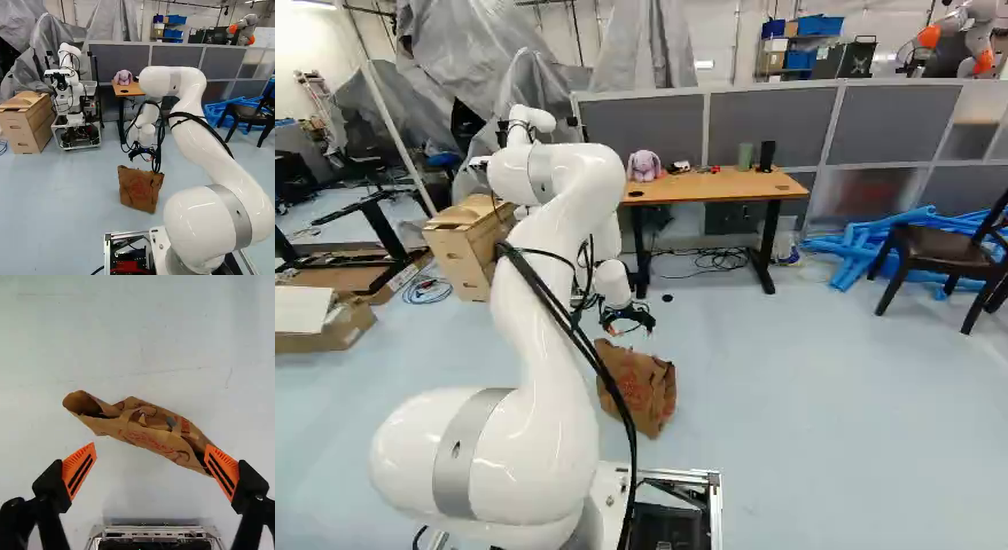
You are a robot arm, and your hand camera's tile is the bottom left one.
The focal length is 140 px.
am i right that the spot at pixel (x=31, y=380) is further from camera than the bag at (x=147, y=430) yes
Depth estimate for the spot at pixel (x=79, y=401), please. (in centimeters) 31.3 cm
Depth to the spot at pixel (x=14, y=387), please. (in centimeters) 63.9 cm
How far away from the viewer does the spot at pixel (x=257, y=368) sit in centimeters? 53.1 cm
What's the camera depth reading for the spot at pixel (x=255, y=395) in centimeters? 54.3 cm
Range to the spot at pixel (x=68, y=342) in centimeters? 58.9 cm
